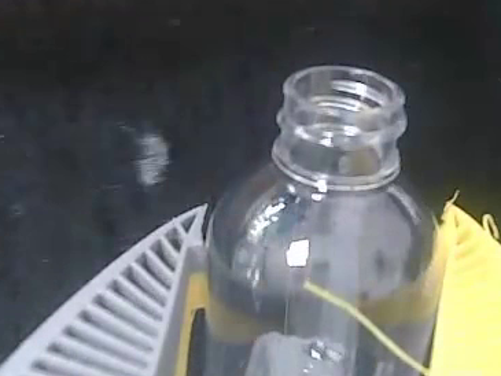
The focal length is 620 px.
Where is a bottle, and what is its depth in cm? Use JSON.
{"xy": [298, 375], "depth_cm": 10.5}
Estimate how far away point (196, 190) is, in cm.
16.4
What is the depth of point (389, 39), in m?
0.17
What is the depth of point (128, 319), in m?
0.10
